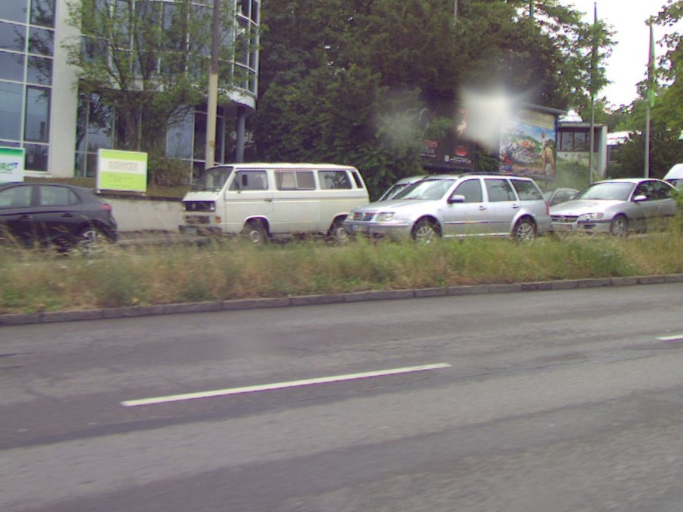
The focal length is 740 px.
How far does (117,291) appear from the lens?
29.2ft

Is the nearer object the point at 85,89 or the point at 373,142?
the point at 85,89

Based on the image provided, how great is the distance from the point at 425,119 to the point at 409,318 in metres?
16.5

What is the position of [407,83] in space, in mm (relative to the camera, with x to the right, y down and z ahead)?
(2323, -5876, 26181)

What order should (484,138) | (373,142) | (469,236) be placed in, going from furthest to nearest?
(484,138)
(373,142)
(469,236)

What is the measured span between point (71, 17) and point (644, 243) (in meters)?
14.9

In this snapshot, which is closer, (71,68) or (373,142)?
(71,68)

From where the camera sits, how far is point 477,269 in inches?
479

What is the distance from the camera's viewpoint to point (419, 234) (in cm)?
1284

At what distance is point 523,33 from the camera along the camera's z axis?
28.5m

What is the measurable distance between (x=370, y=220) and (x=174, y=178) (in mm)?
10099

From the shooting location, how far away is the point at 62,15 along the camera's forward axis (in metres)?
21.5

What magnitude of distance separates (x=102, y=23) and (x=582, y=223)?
47.7 feet

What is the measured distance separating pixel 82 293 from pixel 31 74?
1479cm

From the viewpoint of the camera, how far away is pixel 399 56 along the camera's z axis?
25.1 metres

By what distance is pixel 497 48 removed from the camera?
2721 cm

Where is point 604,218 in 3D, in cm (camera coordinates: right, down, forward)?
(573, -82, 1705)

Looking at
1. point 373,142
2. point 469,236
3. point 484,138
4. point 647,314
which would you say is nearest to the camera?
point 647,314

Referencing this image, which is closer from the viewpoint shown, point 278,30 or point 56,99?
point 56,99

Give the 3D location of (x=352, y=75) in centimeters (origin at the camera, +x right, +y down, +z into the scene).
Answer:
(36, -633, 2686)

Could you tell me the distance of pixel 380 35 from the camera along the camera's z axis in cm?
2532

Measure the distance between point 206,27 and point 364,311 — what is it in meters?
15.8

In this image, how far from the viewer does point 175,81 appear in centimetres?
1982
